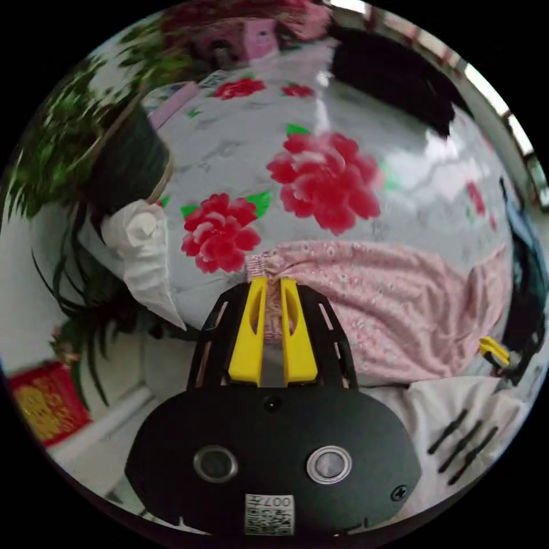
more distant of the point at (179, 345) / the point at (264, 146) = The point at (179, 345)
